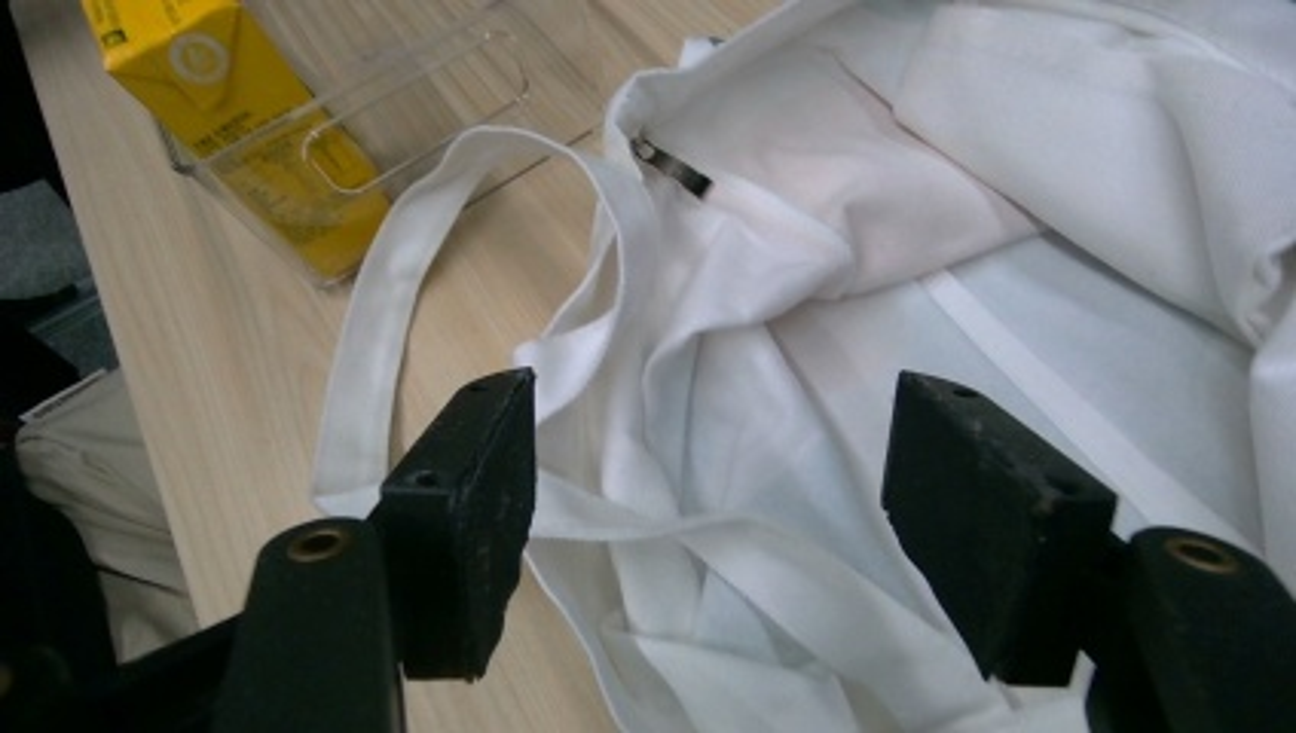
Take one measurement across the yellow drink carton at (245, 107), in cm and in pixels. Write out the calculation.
True size ≈ 4.2 cm
Edge pixels: (195, 158), (288, 65)
Size in pixels = √((288 - 195)² + (158 - 65)²) = 132 px
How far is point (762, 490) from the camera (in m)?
0.199
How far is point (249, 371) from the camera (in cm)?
27.1
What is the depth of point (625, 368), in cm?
20.5
